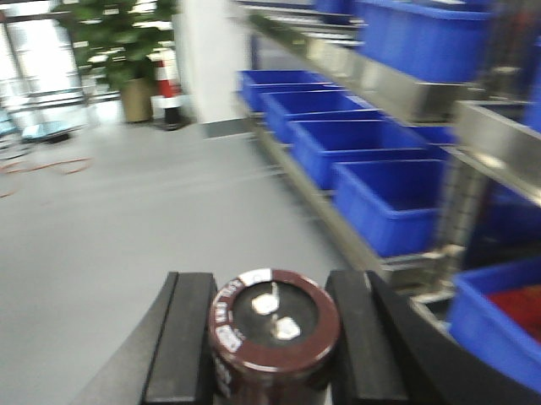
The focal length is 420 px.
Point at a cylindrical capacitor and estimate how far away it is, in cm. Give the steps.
Position in the image: (275, 322)
Edge pixels: (210, 336), (338, 336)
Apparent size = 338 - 210 = 128 px
Physical size ≈ 3.0 cm
Distance from the camera = focal length * physical size / apparent size = 420 * 3.0 / 128 = 9.8 cm
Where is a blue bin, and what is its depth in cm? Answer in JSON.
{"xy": [390, 214], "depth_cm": 115.4}
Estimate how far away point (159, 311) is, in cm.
10.3
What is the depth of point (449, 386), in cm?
7.5
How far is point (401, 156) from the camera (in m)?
1.616
